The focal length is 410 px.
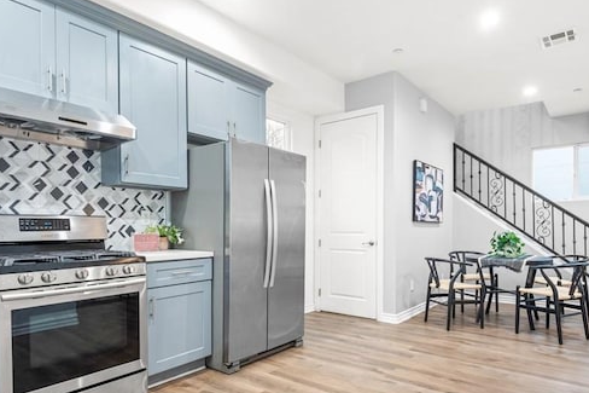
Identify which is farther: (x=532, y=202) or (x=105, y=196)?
(x=532, y=202)

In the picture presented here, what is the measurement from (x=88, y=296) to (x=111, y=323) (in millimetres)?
238

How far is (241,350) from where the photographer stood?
10.2 feet

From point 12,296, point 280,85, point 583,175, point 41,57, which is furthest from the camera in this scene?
point 583,175

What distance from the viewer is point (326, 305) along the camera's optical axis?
5096mm

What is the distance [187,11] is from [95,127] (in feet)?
4.14

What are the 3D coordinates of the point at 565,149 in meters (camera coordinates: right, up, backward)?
(4.37, 0.76, -6.38)

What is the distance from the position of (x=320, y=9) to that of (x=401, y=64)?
1475 millimetres

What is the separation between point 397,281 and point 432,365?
1.55 m

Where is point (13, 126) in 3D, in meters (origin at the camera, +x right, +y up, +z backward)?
(-1.66, 0.41, -2.51)

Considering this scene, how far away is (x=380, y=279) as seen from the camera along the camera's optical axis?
4642mm

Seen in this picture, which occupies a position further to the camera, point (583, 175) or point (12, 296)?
point (583, 175)

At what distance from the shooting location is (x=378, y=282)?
4.66 m

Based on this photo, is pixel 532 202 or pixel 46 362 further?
pixel 532 202

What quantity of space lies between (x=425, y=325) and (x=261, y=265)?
225cm

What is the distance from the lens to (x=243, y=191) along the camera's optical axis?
3.17 metres

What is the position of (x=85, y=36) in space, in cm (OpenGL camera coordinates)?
(-136, 103, -276)

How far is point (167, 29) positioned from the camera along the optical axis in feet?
10.2

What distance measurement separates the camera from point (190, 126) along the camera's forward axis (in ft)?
11.0

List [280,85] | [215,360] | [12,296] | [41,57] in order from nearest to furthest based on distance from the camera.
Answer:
[12,296]
[41,57]
[215,360]
[280,85]

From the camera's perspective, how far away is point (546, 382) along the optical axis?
2748 millimetres

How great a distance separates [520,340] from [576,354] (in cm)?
51

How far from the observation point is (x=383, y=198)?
470 cm
